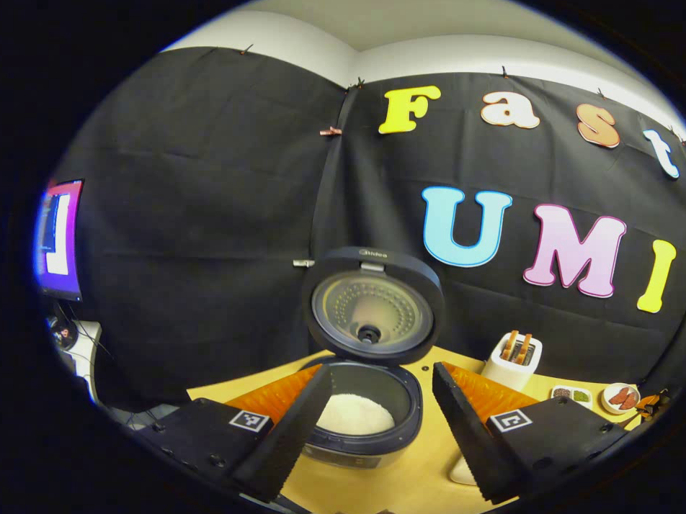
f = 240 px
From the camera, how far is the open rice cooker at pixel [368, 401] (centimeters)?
39.7 cm.

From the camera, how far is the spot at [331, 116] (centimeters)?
104.5 cm.

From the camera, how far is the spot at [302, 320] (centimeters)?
113.7 cm.

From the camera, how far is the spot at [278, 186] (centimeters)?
94.6 cm.

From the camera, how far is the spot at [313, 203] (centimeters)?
110.1 cm.

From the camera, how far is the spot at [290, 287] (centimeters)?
107.0 cm.

